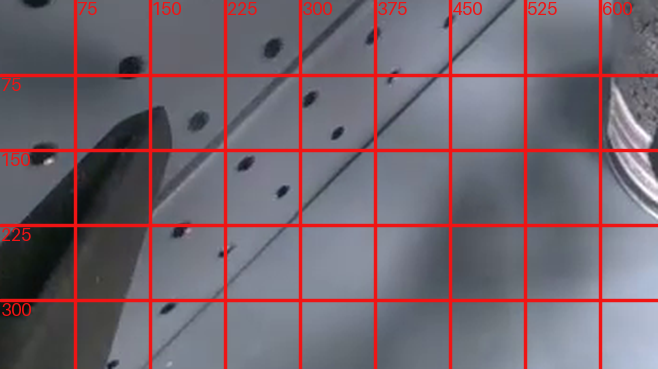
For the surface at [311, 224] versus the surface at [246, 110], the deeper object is the surface at [311, 224].
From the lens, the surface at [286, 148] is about 177 mm away.
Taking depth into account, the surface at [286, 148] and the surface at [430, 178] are 48 mm apart.
